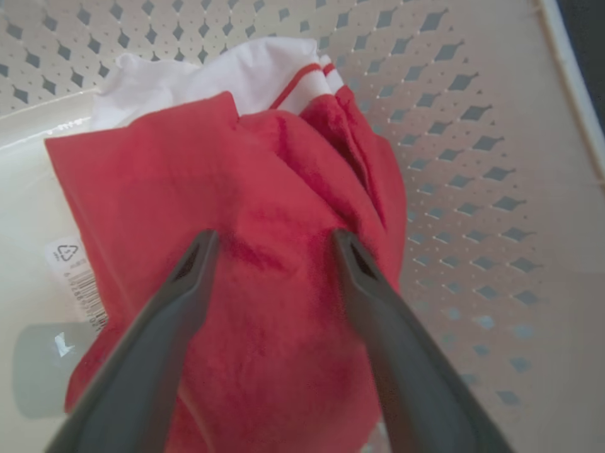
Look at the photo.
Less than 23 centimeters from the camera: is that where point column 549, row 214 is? yes
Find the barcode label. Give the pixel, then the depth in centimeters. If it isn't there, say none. column 79, row 277, 15.2 centimeters
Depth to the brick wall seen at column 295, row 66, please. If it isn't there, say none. none
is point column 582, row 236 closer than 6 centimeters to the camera no
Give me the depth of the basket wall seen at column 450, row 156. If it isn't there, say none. about 12.0 centimeters
